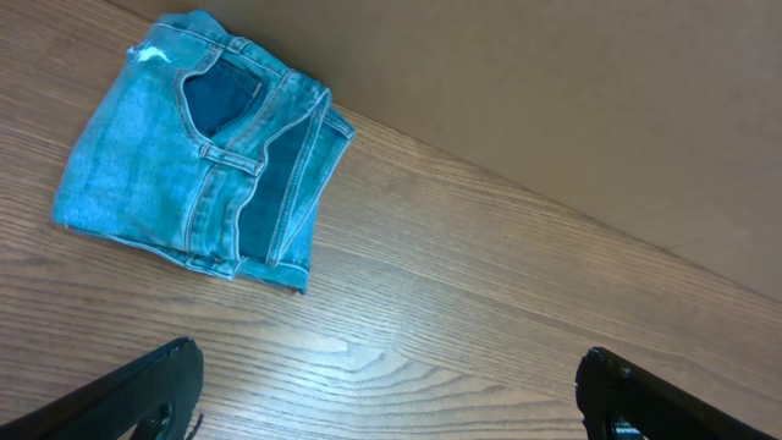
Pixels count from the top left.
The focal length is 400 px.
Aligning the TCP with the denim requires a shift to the left.
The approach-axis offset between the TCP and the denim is twenty-five centimetres.
